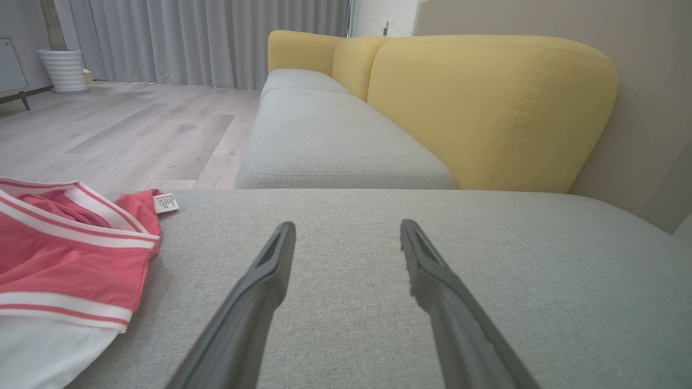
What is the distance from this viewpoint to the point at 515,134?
0.615 meters

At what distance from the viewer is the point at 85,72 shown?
98.12 inches

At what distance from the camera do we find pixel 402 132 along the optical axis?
0.964 metres

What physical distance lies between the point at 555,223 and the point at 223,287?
0.502 meters

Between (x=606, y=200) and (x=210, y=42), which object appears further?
(x=210, y=42)

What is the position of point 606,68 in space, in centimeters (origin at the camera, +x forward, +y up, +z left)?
(56.8, 31.5, -59.4)

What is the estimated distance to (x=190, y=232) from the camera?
1.050ft

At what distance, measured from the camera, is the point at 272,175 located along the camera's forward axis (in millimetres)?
589

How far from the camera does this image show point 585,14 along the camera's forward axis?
0.699 metres

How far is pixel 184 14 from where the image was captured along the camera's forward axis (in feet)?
9.394

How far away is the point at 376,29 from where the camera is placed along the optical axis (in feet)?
7.557

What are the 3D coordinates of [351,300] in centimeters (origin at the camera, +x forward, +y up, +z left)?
(25.3, -9.0, -0.5)

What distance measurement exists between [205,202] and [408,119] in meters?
0.890

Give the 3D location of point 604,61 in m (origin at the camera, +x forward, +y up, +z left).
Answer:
(0.567, 0.330, -0.589)

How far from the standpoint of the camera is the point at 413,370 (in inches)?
8.12

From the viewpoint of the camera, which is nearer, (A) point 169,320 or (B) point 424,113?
(A) point 169,320

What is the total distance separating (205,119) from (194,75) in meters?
1.659

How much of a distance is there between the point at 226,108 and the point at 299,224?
8.204ft

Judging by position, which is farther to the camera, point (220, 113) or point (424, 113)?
point (220, 113)

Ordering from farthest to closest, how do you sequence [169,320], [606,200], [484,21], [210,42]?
[210,42] → [484,21] → [606,200] → [169,320]

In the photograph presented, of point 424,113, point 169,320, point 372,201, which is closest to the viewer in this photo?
point 169,320

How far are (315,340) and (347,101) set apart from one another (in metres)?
1.218

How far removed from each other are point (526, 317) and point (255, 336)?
287mm
